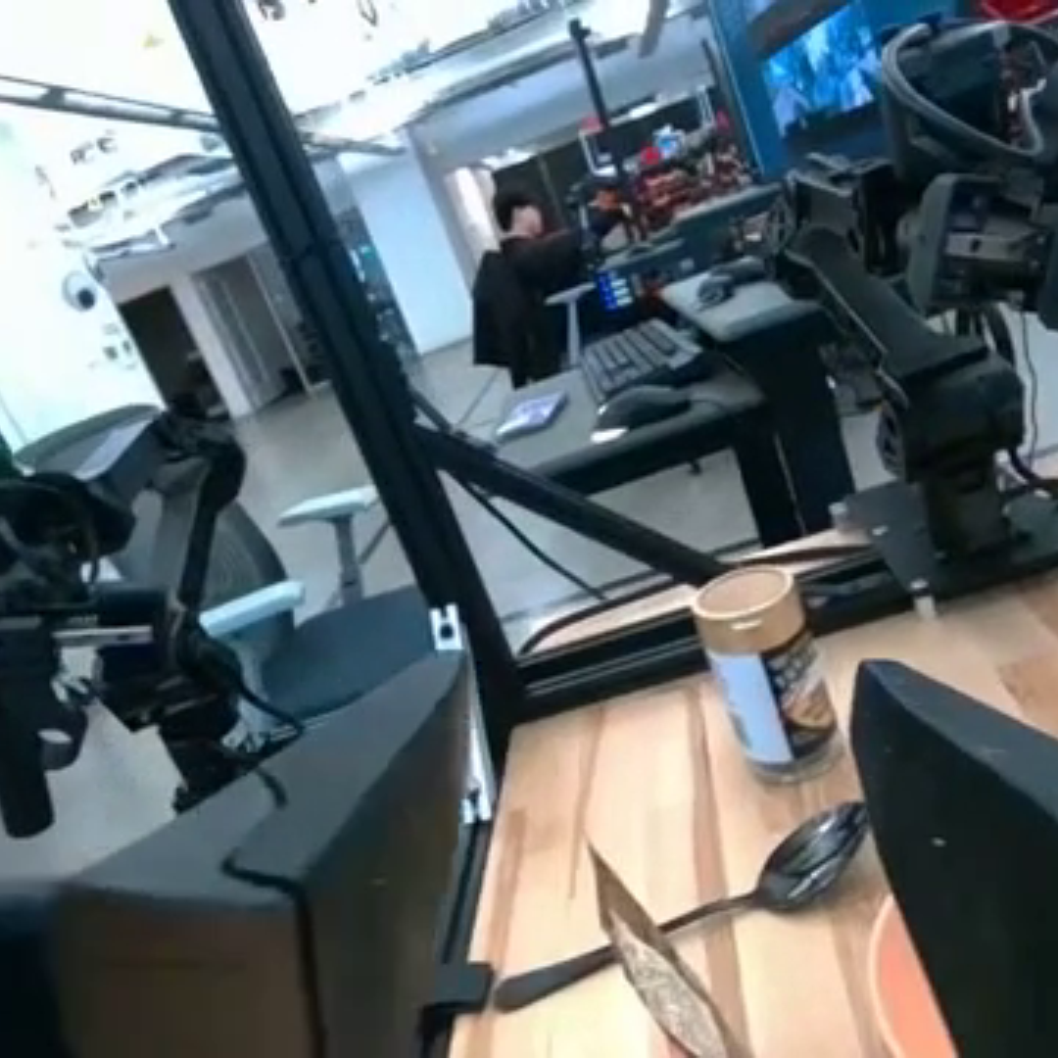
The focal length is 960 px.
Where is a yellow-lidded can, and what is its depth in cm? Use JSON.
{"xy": [747, 606], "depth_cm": 53.2}
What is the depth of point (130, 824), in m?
2.718
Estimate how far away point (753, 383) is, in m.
1.113
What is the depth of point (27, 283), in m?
3.909
